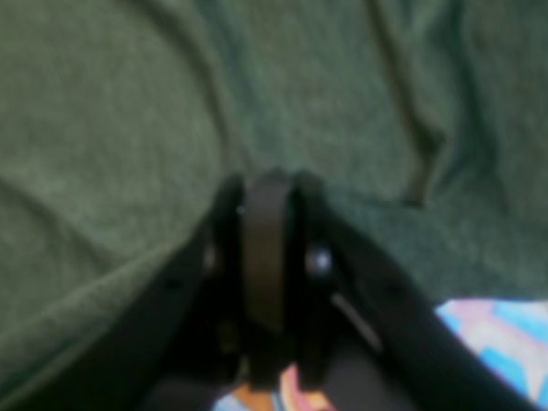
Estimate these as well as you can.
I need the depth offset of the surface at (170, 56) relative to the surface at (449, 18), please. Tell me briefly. Estimated 0.048 metres.
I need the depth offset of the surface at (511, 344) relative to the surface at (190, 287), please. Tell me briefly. Estimated 0.072 metres.
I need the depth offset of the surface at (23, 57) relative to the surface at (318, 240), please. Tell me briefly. Estimated 0.170 metres.
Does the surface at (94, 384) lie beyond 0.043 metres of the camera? Yes
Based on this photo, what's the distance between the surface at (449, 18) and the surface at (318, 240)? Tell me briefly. 0.120 metres
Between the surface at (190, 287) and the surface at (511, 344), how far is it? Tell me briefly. About 0.118 metres, straight-line.
